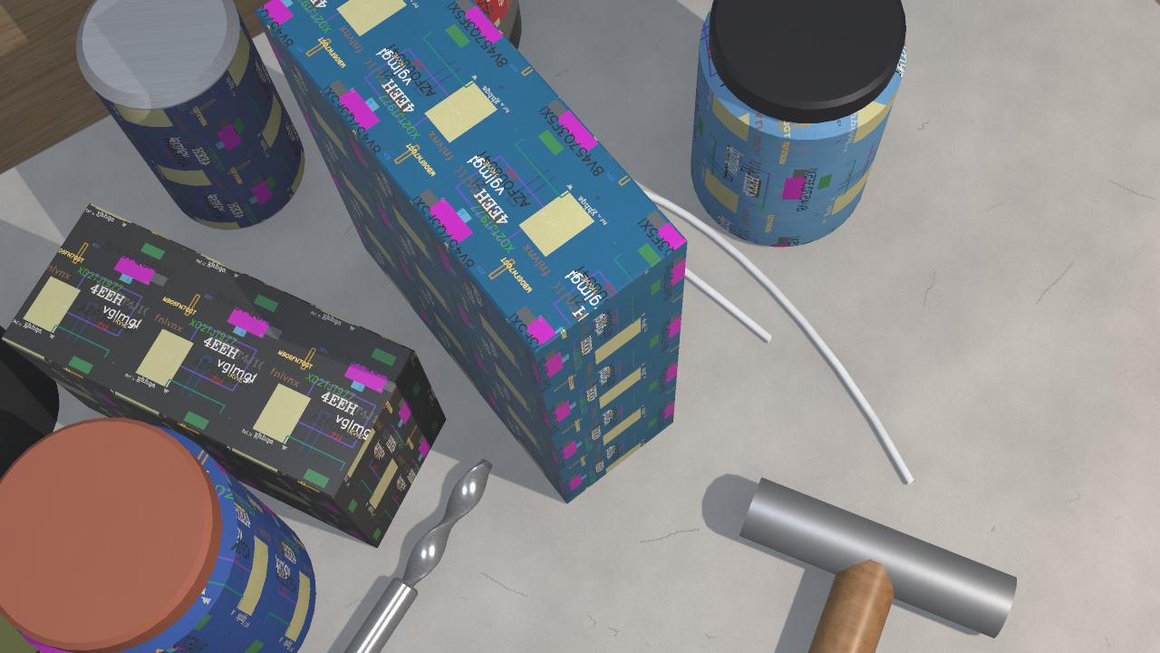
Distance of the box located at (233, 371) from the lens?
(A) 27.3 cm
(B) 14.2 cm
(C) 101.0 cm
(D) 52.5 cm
D
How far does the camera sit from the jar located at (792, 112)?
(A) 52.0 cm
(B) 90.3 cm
A
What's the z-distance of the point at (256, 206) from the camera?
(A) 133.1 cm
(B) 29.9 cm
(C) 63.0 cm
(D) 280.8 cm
C
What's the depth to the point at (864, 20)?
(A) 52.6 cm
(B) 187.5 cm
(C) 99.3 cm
A
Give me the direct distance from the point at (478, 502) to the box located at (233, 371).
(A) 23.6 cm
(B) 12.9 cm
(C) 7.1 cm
B
